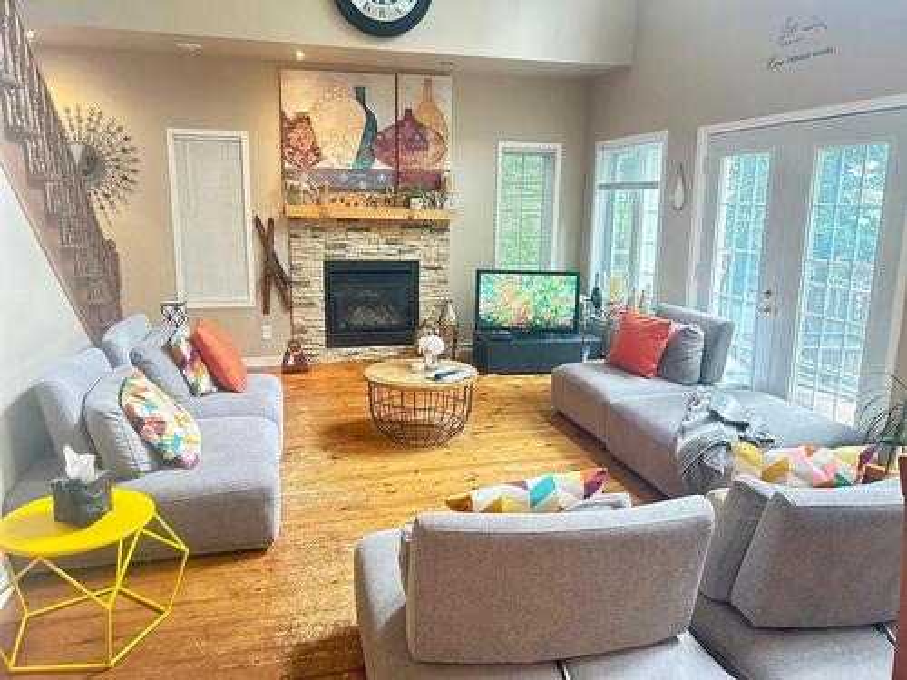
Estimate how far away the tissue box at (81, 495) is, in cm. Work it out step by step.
Edge pixels: (52, 499), (112, 499)
True size ≈ 20.9 cm
Apparent size = 112 - 52 = 60 px
Focal length ≈ 670 px
Distance from the camera = focal length * true size / apparent size = 670 * 20.9 / 60 = 233.4 cm
